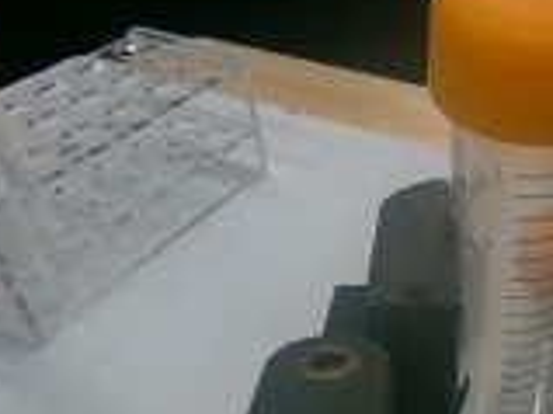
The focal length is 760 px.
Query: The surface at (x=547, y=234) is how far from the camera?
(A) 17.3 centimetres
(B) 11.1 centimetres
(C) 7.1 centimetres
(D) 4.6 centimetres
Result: (C) 7.1 centimetres
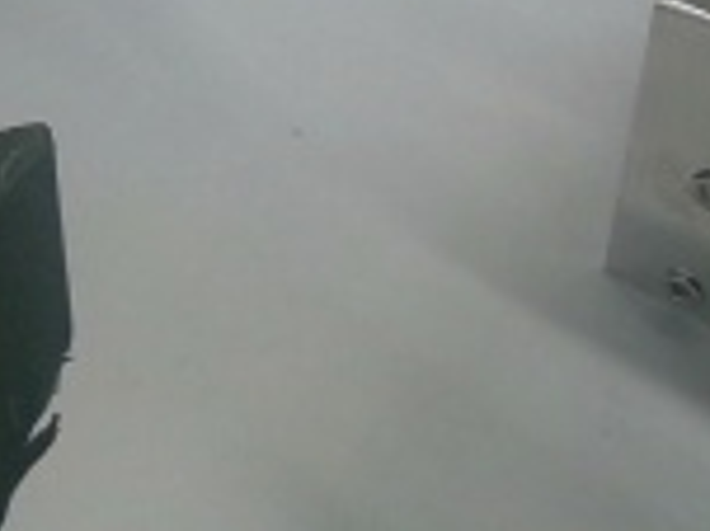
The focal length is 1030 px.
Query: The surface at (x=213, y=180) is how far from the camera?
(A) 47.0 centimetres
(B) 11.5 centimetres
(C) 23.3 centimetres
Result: (C) 23.3 centimetres
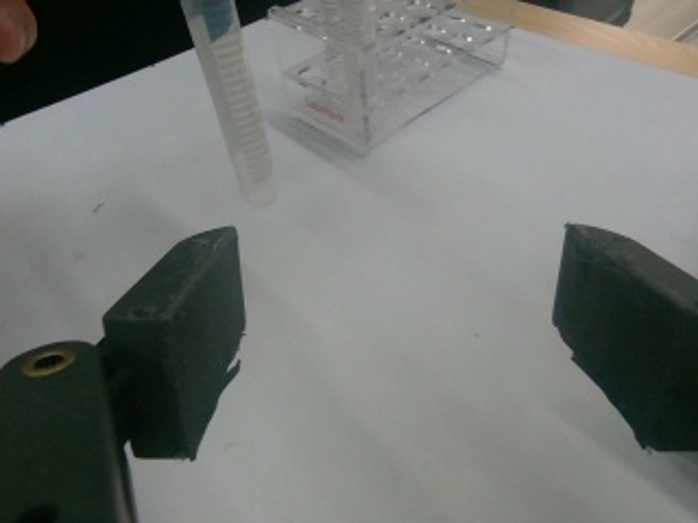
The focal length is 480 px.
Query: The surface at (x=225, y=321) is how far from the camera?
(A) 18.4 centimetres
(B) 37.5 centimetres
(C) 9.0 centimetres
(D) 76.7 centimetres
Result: (C) 9.0 centimetres
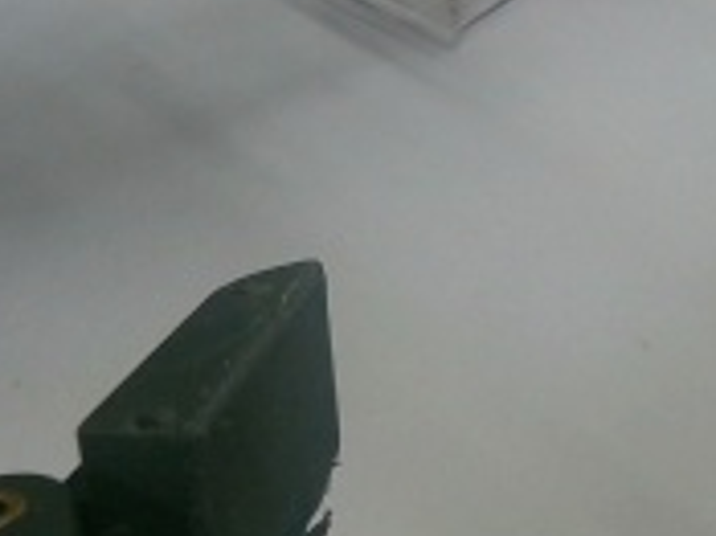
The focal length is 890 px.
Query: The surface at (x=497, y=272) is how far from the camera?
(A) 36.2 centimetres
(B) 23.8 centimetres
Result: (B) 23.8 centimetres
